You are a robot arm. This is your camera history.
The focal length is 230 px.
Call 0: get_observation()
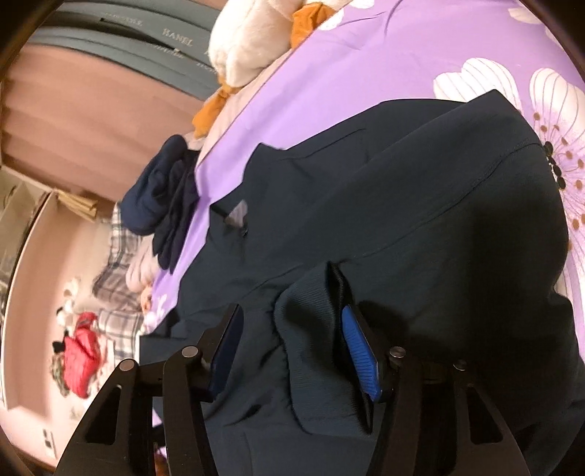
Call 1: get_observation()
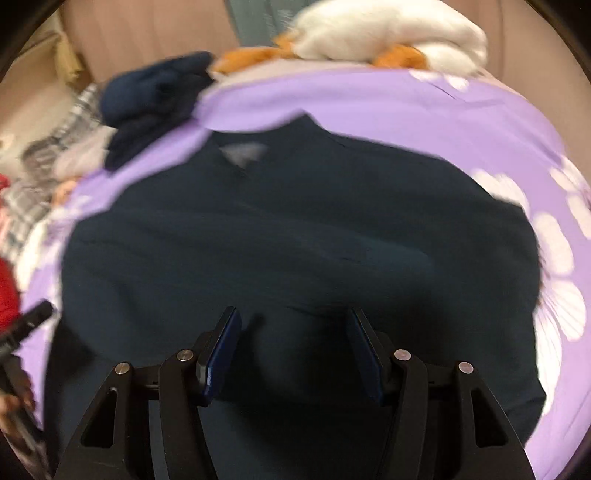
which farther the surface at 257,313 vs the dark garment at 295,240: dark garment at 295,240
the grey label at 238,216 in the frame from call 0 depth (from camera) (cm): 30.8
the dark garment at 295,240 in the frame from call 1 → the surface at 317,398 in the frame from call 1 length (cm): 10.2
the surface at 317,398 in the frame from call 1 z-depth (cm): 10.4
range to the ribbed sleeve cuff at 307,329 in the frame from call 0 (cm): 13.4
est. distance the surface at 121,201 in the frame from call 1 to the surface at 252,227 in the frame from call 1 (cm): 23.1
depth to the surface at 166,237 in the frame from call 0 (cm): 54.3
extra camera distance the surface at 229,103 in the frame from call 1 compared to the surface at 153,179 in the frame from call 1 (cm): 7.0
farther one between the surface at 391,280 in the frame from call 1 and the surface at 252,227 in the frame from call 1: surface at 252,227 in the frame from call 1
